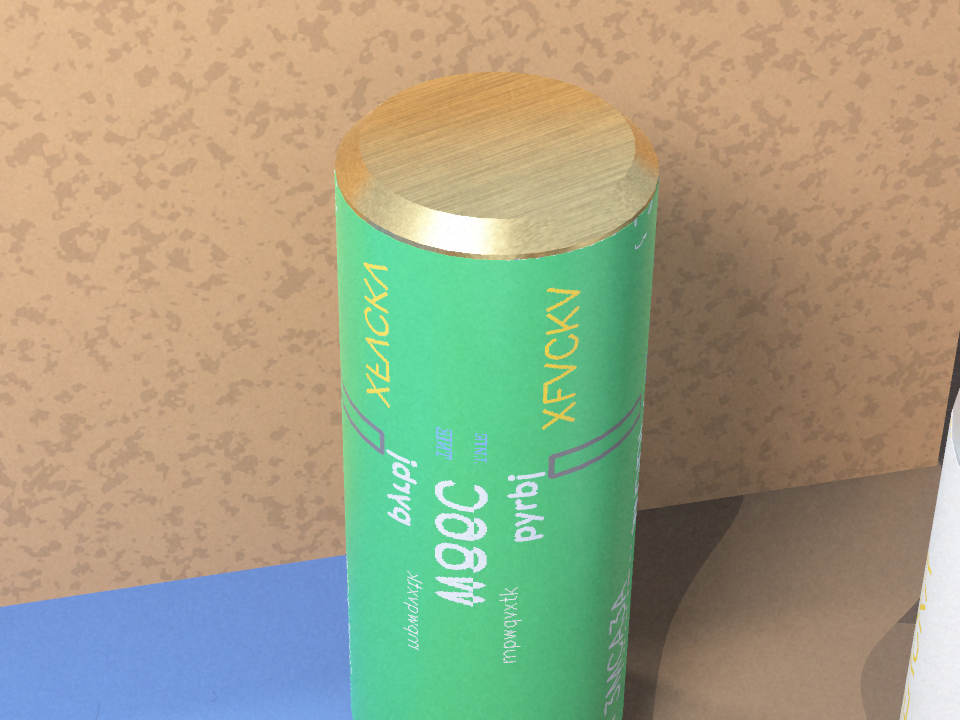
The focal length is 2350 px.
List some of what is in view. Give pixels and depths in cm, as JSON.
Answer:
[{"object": "can", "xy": [492, 396], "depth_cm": 38.0}]

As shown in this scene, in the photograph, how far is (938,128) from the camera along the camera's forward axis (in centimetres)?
47.1

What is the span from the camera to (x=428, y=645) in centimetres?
41.7

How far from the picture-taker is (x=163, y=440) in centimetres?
47.2

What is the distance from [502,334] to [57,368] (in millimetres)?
119

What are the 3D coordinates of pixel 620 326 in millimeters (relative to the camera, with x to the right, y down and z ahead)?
(23, -5, 384)

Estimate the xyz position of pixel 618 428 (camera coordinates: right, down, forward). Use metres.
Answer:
(0.023, 0.012, 0.398)

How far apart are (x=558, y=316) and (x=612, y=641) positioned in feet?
0.273

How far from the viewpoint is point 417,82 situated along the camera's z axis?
17.15 inches

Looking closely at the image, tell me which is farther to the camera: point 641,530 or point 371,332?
point 641,530

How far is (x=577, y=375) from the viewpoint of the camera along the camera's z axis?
382mm

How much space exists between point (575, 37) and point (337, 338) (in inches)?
3.07

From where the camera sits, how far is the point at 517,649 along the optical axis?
415 millimetres

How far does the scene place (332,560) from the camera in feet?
1.641

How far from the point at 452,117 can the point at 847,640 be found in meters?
0.158

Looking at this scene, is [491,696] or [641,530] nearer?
[491,696]

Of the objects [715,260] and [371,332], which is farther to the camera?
[715,260]

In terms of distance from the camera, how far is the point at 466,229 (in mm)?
364
